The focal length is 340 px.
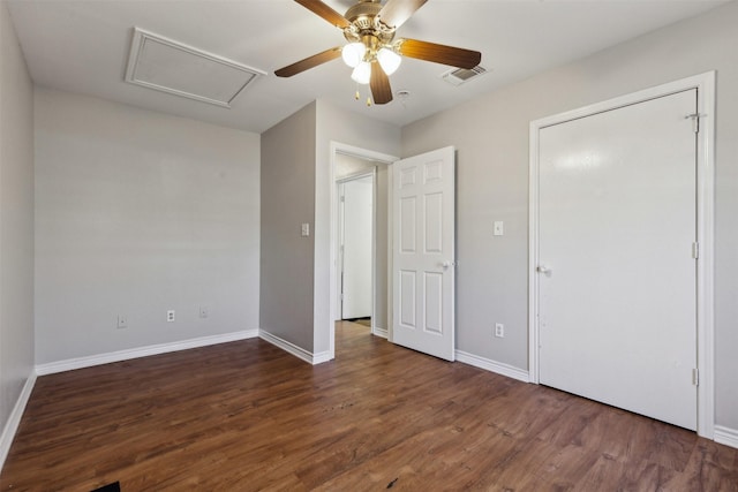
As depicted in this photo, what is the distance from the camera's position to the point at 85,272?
3021mm

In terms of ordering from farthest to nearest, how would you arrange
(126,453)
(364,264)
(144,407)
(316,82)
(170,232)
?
1. (364,264)
2. (170,232)
3. (316,82)
4. (144,407)
5. (126,453)

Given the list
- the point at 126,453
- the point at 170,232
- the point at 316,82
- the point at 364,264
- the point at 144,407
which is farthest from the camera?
the point at 364,264

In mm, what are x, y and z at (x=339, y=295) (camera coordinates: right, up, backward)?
(-424, -715, -4906)

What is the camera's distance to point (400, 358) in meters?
3.24

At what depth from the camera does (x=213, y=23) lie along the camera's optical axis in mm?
2043

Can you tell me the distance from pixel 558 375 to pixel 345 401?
5.22 ft

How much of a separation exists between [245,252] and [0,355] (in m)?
2.32

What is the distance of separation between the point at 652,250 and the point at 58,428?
3.76 m

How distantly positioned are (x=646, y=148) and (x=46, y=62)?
13.6 feet

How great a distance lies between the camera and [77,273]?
9.78 ft

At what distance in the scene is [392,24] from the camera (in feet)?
5.38

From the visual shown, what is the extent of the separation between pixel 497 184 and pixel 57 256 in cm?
379

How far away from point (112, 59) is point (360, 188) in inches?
124

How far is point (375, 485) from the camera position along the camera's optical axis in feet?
5.06

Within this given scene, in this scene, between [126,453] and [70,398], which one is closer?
[126,453]

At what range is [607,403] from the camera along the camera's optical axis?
230 centimetres

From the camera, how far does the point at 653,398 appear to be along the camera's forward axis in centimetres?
212

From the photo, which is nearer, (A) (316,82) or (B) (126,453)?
(B) (126,453)

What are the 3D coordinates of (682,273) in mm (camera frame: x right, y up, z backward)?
(1852, -164, -2014)

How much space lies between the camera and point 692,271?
1.98 m

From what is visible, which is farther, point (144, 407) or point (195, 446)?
point (144, 407)

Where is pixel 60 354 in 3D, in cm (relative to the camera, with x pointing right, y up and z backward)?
(-263, -93, -291)
